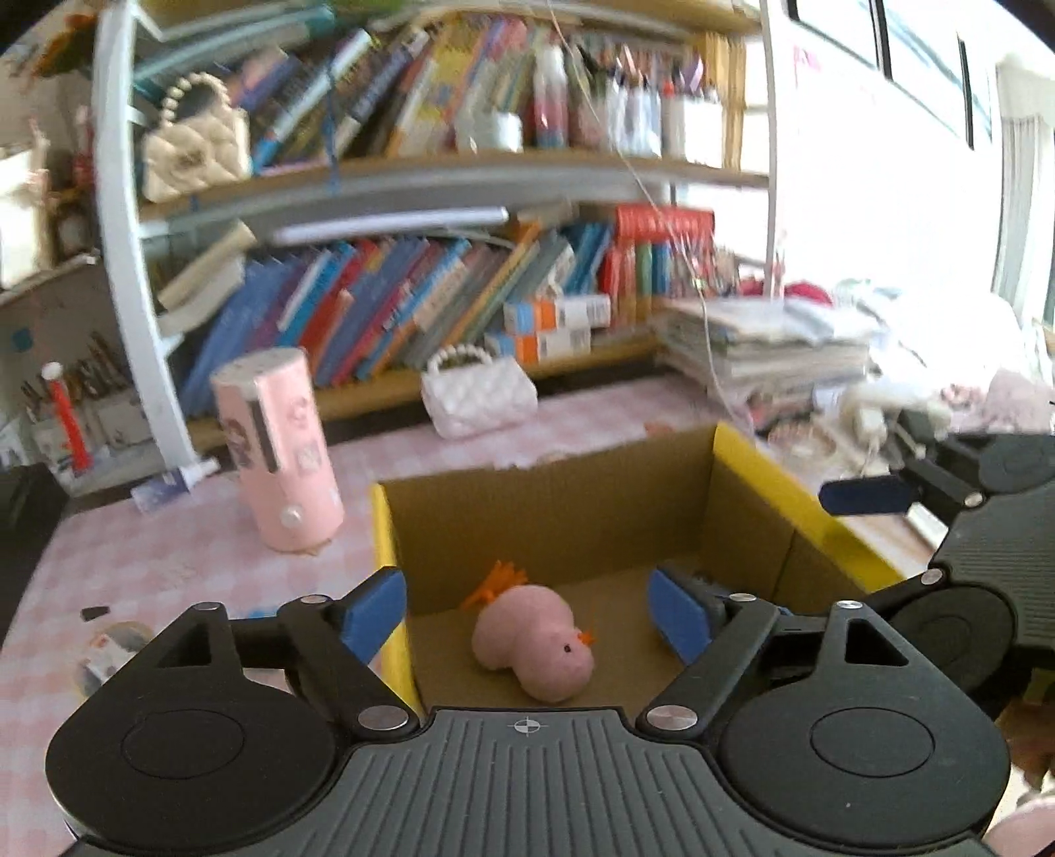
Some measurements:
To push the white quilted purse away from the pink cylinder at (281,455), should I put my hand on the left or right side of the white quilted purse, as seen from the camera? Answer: Left.
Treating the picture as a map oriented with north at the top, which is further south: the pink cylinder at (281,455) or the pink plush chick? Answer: The pink plush chick.
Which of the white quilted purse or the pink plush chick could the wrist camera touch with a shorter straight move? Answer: The pink plush chick.
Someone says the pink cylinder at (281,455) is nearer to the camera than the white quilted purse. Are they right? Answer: Yes.
